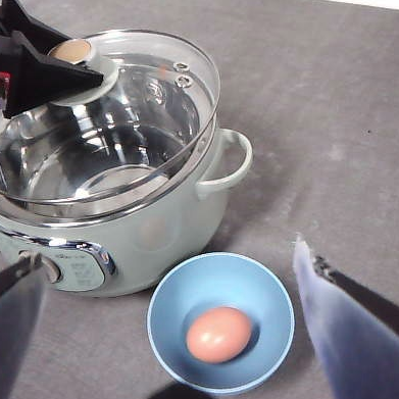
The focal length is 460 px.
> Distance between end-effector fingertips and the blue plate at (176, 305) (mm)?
299 millimeters.
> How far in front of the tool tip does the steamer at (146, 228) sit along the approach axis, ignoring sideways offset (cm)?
22.3 centimeters.
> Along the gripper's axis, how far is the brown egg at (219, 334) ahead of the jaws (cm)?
19.5 centimeters.
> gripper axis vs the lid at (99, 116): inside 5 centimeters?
No.
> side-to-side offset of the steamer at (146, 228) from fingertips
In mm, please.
Left: 22 millimeters.
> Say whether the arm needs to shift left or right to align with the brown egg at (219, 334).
Right.
